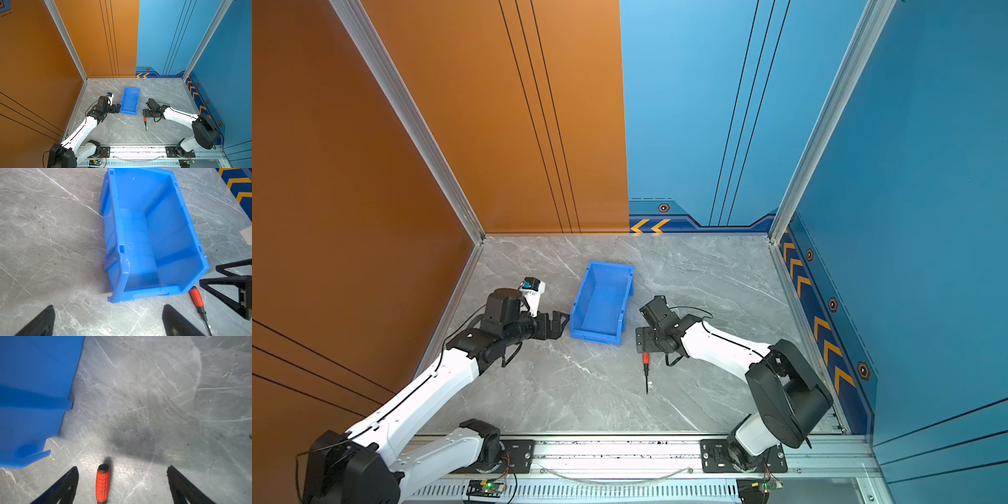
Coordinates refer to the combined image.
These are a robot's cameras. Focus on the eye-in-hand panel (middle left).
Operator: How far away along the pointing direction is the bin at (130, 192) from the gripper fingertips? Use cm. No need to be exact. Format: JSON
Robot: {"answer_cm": 24}
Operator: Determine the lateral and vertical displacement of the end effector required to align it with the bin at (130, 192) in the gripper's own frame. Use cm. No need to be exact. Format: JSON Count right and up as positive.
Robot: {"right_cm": 5, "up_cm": 8}
